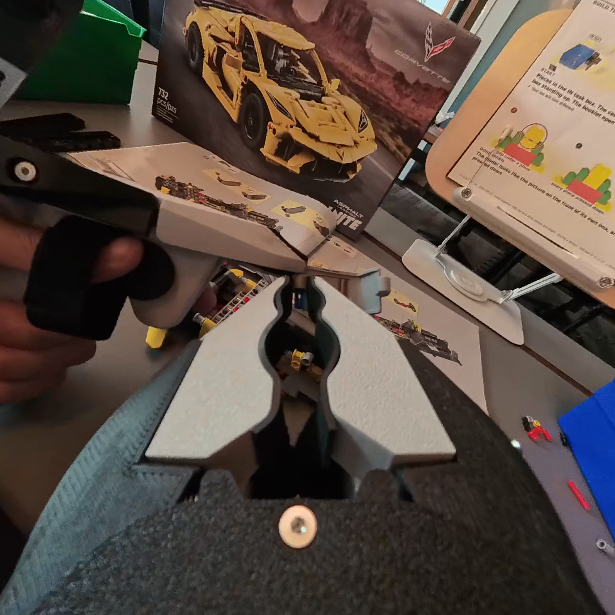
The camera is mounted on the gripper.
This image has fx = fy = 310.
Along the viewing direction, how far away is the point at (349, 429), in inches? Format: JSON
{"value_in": 3}

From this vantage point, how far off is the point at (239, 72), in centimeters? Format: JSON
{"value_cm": 42}

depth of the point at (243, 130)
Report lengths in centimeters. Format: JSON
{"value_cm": 46}

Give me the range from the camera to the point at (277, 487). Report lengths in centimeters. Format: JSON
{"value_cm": 19}

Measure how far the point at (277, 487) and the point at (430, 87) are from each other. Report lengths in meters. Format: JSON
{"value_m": 0.44}

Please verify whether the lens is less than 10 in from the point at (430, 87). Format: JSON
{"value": false}

